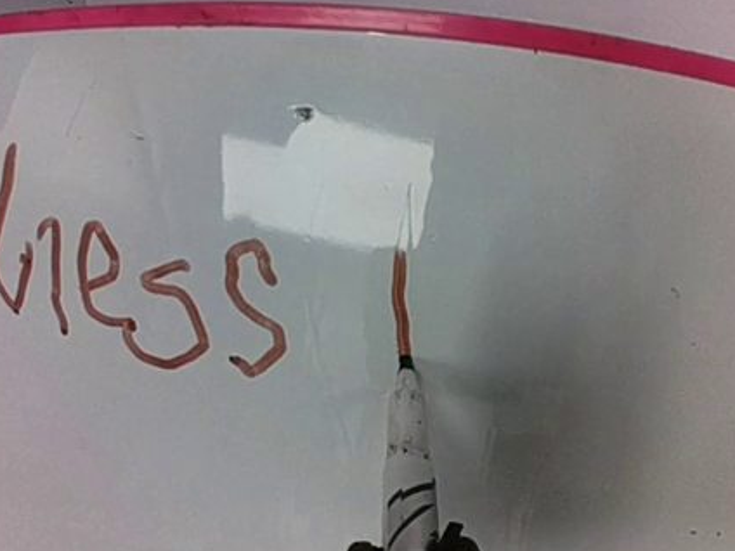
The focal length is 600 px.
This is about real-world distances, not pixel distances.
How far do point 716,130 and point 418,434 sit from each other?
0.306ft

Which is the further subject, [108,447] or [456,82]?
[108,447]

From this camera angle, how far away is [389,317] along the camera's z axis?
13.8 cm

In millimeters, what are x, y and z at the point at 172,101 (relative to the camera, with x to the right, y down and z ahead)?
(-48, -42, 136)

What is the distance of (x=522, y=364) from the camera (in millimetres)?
135

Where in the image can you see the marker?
(406, 454)

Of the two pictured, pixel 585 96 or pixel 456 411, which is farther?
pixel 456 411

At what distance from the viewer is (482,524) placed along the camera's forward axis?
14.7 cm

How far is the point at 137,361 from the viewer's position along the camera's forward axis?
15.4 centimetres

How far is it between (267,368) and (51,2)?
31.81 inches

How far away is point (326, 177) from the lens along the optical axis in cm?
13.3

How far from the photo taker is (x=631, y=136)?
0.388 feet

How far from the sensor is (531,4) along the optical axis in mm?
476

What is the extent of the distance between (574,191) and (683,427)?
0.216 feet

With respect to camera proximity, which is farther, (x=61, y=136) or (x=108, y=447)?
(x=108, y=447)

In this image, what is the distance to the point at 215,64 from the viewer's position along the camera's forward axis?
131 millimetres

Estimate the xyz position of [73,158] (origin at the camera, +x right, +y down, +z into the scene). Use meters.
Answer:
(-0.078, -0.031, 0.144)

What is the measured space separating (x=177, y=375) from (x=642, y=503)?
127 millimetres
